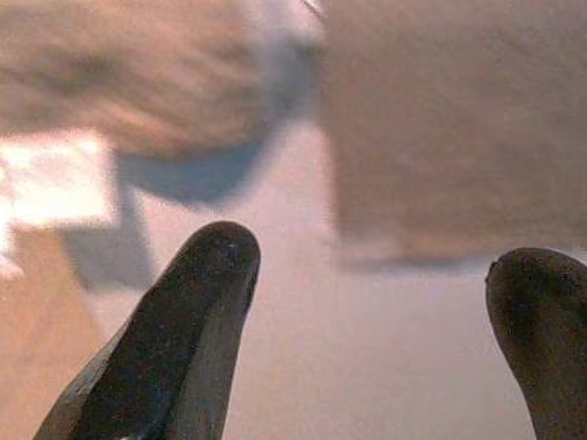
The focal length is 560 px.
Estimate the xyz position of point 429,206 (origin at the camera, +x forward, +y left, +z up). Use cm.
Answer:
(37.9, -9.4, 0.9)

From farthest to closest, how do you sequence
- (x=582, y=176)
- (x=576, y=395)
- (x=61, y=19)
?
(x=582, y=176)
(x=61, y=19)
(x=576, y=395)

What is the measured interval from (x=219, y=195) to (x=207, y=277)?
0.981 feet

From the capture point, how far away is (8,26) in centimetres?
29.9

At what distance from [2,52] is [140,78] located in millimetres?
71

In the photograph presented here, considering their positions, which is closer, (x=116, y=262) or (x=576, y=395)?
(x=576, y=395)

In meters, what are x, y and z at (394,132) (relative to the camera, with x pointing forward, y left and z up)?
(0.342, -0.062, 0.054)

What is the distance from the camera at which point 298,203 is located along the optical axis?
0.380 m

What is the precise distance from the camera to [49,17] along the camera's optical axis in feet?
0.970

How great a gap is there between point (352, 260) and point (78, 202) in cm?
19.3

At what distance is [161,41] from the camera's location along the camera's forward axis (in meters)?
0.306

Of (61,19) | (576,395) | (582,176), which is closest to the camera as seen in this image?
(576,395)

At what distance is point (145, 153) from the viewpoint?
355 mm

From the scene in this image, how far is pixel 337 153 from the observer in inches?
13.87

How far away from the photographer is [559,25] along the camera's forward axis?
29.8 cm

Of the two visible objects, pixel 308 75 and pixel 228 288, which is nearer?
pixel 228 288

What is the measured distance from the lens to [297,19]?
30.0cm

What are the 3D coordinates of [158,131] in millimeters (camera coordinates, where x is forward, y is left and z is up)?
(344, 81, 53)

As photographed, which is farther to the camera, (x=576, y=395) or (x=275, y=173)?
(x=275, y=173)

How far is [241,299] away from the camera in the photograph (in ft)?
0.308

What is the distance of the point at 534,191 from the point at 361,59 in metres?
0.153

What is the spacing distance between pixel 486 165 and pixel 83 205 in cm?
26.8

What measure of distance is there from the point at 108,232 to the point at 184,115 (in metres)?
0.112
